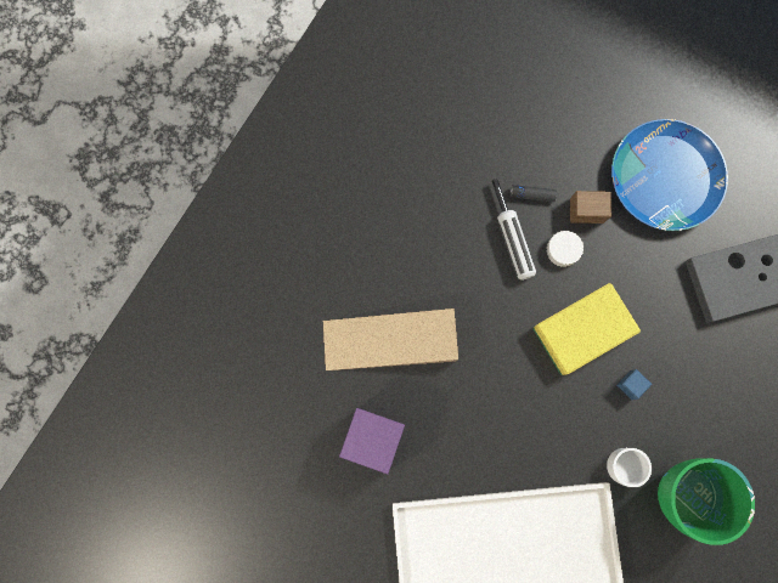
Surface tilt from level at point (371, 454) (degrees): 0
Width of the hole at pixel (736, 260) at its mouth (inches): 0.7
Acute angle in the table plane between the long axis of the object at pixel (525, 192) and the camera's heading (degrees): 87
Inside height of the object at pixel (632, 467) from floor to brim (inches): 0.9
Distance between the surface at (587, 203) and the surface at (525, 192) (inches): 2.7
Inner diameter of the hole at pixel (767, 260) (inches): 0.5
